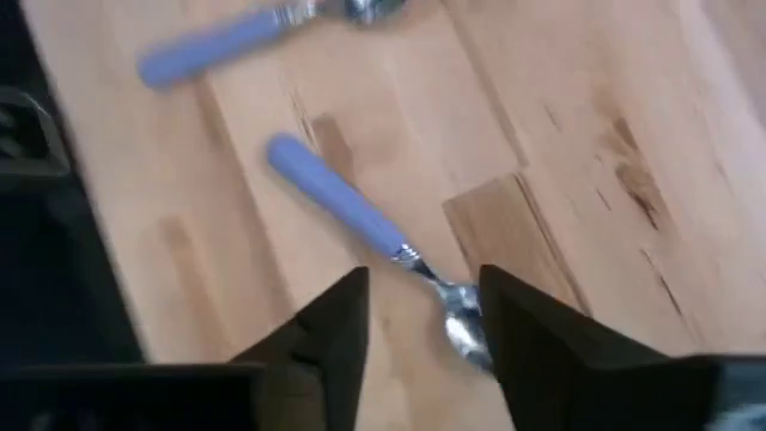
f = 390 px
- Pushing it toward the image centre, which direction does the light-blue handle at <176, 60> go: left or right?
- Right.
- If you extend the line from the grey-purple handle at <293, 161> through the light-blue handle at <176, 60> beyond the light-blue handle at <176, 60>, does it keep heading left or right horizontally?
- Left.
